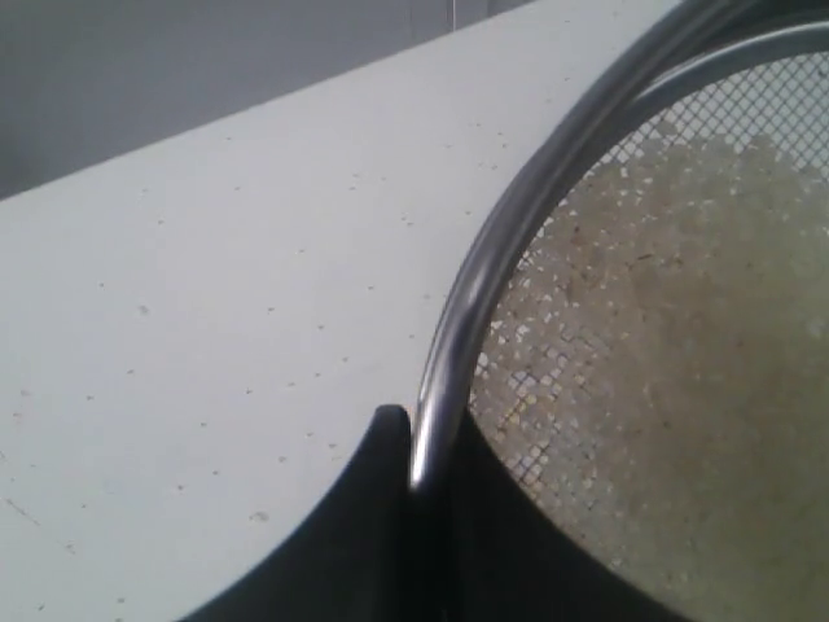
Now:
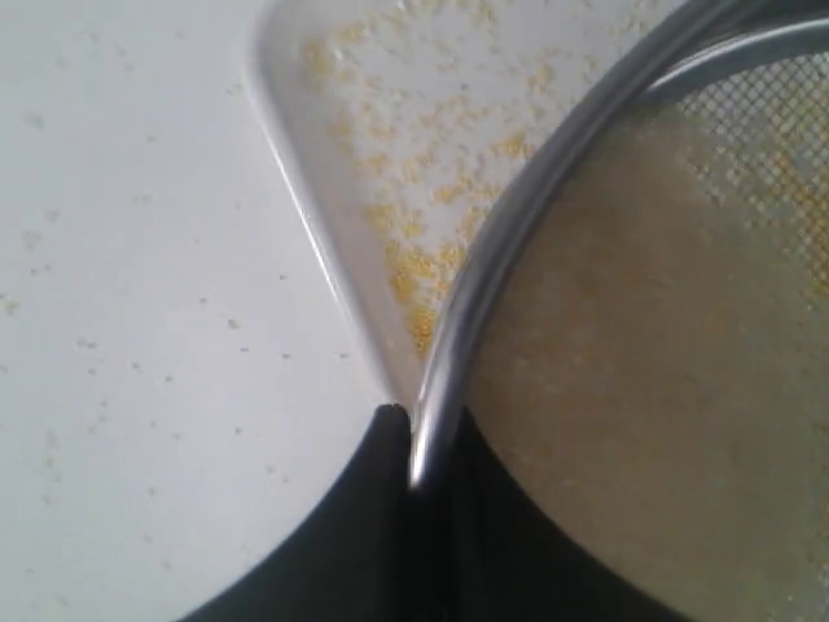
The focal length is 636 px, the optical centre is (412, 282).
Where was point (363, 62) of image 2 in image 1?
hidden
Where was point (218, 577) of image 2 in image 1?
out of view
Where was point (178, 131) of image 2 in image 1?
hidden
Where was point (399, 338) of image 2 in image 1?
out of view
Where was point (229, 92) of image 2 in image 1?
hidden
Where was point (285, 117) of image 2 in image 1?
hidden
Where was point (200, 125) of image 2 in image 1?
hidden
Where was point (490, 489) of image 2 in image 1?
on the gripper
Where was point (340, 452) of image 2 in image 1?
out of view
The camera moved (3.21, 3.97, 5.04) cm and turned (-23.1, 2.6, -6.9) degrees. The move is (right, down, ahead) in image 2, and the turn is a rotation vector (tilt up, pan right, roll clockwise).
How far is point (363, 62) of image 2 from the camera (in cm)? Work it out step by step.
In image 1: hidden, so can't triangulate
Depth by eye ~ 21.7 cm
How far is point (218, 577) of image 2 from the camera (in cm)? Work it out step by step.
In image 1: out of view, so can't triangulate
Depth by eye ~ 21.6 cm
